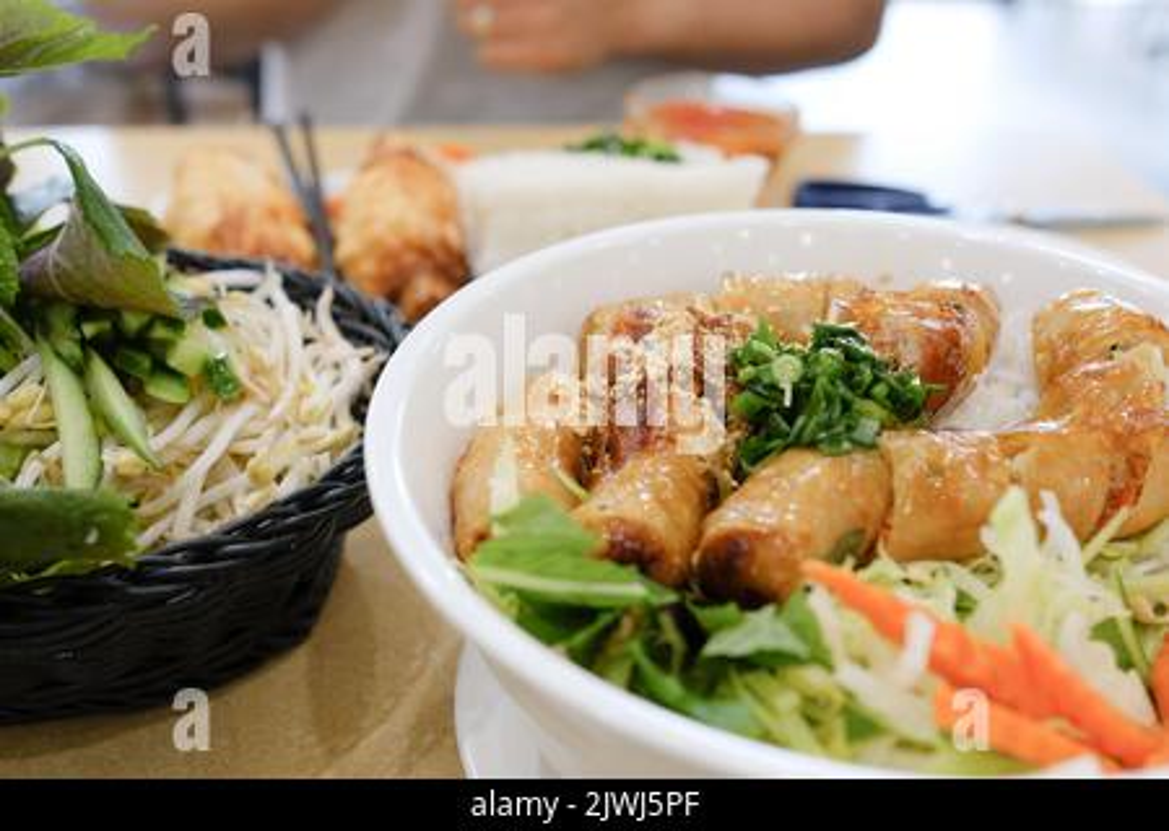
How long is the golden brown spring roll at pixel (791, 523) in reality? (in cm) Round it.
6 centimetres
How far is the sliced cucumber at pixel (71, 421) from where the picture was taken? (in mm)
550 millimetres
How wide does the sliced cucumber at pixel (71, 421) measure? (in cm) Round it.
1 centimetre
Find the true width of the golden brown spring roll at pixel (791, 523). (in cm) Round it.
3 centimetres
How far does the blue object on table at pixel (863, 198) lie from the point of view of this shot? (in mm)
830 millimetres
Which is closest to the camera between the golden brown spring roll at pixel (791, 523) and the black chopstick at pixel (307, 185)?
the golden brown spring roll
